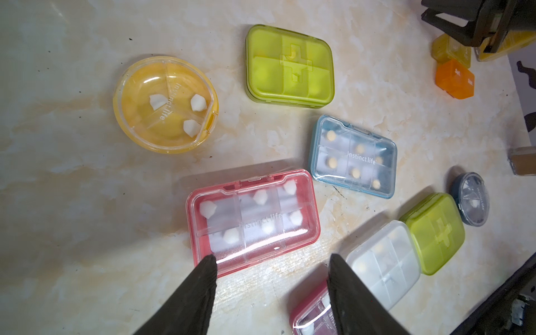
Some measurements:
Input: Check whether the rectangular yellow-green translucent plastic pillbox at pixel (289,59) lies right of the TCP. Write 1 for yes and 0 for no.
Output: 1
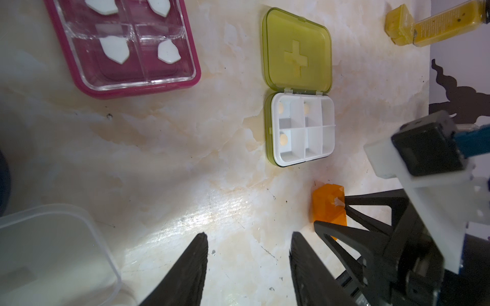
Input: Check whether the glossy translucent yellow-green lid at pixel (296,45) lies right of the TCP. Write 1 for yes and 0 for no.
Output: 1
